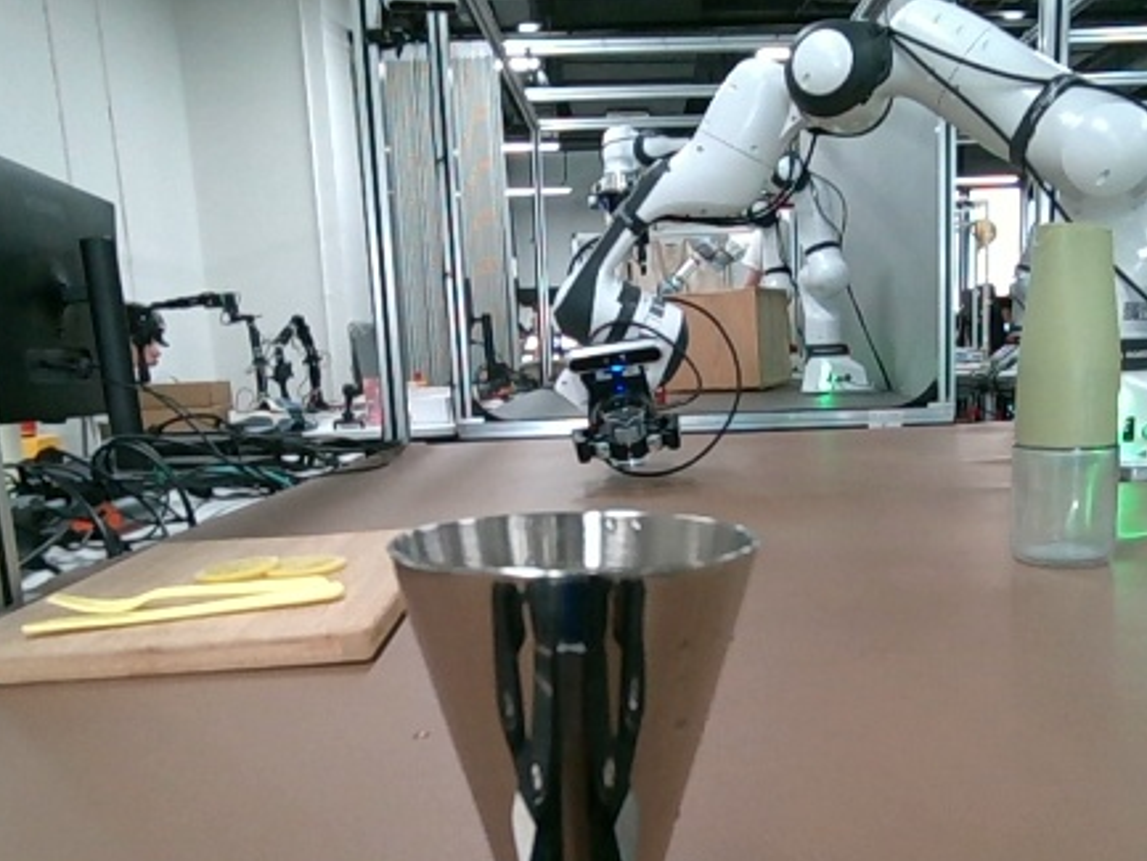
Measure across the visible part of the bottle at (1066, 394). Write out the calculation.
Physical size ≈ 6.3 cm
Opposite edges: (1018, 394), (1116, 394)
Size in the image = 1116 - 1018 = 98 px
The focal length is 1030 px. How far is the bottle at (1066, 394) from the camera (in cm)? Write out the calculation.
Distance from the camera = focal length * physical size / size in the image = 1030 * 6.3 / 98 = 66.2 cm
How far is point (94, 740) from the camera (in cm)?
45.4
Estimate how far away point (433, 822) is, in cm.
36.4
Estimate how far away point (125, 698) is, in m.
0.510
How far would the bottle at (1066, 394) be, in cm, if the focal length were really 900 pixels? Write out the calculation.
Distance from the camera = focal length * physical size / size in the image = 900 * 6.3 / 98 = 57.9 cm
